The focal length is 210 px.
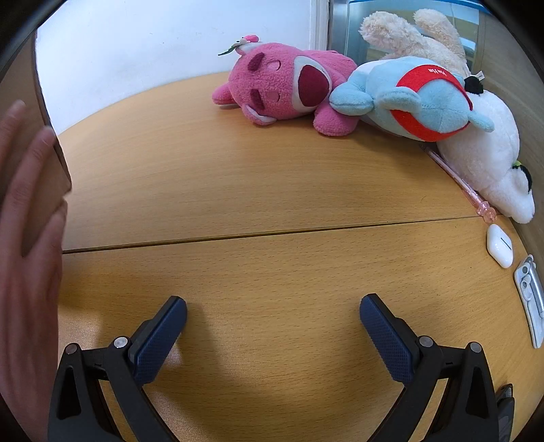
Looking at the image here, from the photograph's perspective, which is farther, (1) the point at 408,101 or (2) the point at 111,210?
(2) the point at 111,210

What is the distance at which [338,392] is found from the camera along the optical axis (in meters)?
0.086

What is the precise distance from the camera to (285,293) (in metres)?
0.122

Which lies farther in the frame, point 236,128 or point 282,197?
point 236,128

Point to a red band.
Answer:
[433, 134]

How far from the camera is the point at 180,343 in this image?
0.340 ft

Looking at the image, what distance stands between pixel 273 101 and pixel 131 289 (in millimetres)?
242

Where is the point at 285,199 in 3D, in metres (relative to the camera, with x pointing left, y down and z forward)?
(-0.010, -0.029, 0.167)

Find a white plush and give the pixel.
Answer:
[490,160]

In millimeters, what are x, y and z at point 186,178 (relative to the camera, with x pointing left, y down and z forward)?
(84, -57, 188)

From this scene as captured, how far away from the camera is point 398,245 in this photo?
0.139 m

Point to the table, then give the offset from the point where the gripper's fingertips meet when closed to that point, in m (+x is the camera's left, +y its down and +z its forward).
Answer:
(238, 184), offset (0.031, -0.083, 0.050)

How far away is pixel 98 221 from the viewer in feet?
0.514

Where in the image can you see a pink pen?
[459, 180]

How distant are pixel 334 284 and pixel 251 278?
0.170 ft

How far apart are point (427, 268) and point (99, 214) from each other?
1.001 ft

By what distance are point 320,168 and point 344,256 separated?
9.7cm

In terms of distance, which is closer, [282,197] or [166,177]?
[282,197]

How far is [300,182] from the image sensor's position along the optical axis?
0.179m

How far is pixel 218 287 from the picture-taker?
0.409 feet

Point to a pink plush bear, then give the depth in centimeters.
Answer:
(282, 88), 19.7 centimeters

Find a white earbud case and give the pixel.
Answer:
(499, 245)

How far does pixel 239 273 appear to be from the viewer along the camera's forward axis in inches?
5.13
